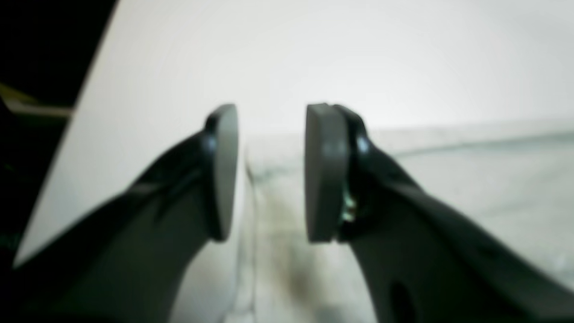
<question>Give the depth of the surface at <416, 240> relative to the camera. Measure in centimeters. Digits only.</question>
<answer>7.1</answer>
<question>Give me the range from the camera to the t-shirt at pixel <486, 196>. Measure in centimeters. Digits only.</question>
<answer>17.2</answer>
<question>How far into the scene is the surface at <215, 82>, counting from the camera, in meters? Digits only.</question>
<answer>0.228</answer>
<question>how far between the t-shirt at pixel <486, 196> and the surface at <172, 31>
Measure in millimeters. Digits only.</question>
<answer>242</answer>
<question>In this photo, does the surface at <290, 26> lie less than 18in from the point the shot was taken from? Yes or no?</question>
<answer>Yes</answer>
